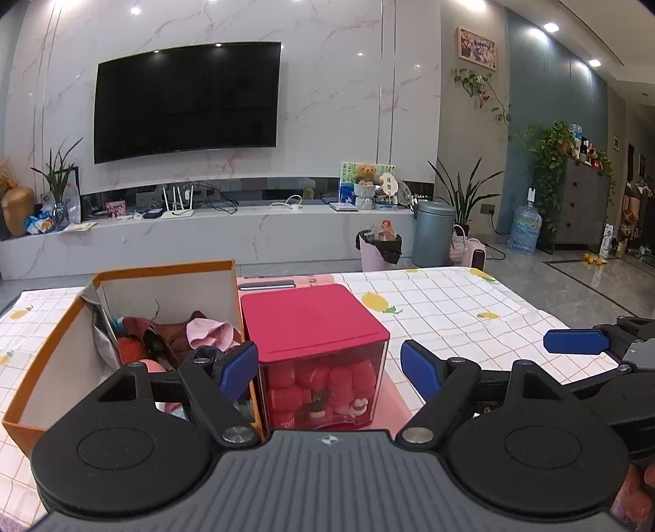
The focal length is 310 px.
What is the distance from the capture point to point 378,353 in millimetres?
267

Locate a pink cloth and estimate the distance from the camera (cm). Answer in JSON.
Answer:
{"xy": [206, 331], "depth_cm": 36.2}

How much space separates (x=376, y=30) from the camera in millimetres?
1571

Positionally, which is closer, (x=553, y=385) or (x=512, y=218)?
(x=553, y=385)

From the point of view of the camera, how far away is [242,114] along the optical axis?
61.34 inches

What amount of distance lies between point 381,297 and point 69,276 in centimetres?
197.4

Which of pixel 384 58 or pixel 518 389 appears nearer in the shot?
pixel 518 389

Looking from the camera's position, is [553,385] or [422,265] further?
[422,265]

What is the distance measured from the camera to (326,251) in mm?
1836

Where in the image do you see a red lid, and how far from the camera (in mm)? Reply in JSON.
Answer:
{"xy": [307, 319], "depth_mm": 276}

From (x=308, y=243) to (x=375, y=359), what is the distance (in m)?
1.55

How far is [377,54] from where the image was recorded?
1.65 meters

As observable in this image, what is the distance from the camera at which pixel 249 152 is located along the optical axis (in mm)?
1744

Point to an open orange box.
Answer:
[53, 356]

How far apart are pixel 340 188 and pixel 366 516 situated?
6.580ft

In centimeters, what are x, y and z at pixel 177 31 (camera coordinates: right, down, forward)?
(-94.9, -151.7, 128.2)

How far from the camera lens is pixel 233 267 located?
399 millimetres

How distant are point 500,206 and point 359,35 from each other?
1.80 m

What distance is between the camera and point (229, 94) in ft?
4.87

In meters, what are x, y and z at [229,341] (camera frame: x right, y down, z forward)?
(-0.122, 0.084, 0.357)
